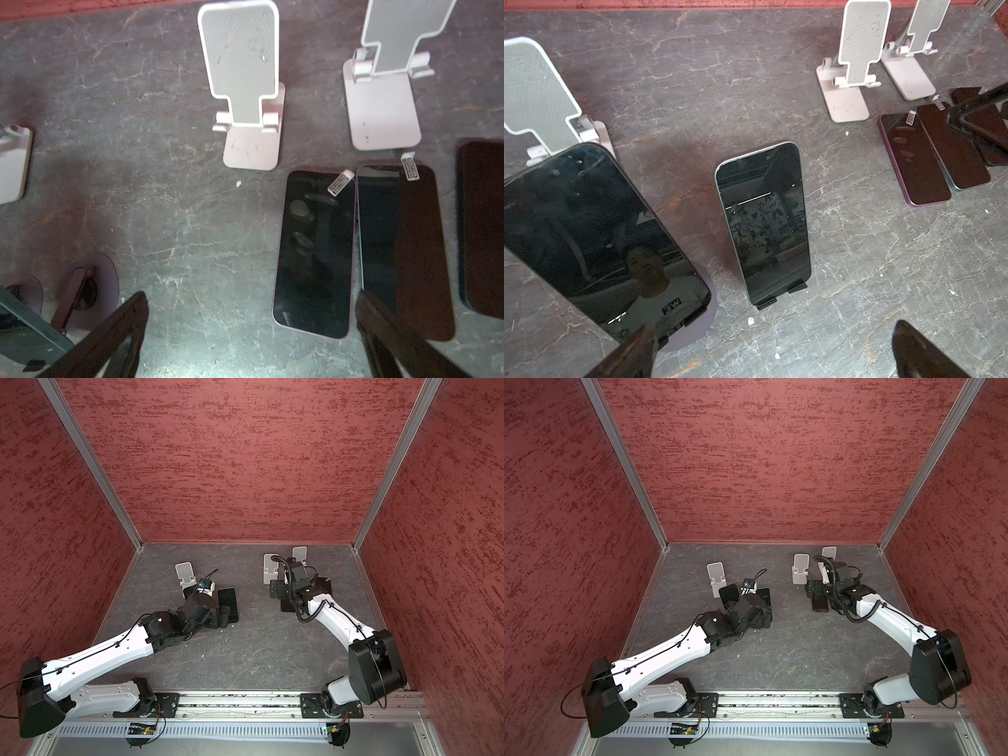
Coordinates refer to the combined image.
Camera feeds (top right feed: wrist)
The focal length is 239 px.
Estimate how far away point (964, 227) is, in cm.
34.0
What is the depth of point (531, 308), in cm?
24.3
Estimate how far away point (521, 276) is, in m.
0.252
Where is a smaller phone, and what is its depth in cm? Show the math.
Pixel: (764, 223)
Edge pixels: (731, 237), (805, 216)
Size in pixels = sqrt((805 - 731)^2 + (237 - 216)^2) = 77 px
Real size ≈ 6.9 cm
Depth = focal length * real size / size in pixels = 239 * 6.9 / 77 = 21.4 cm
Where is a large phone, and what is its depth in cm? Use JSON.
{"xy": [585, 238], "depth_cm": 14.9}
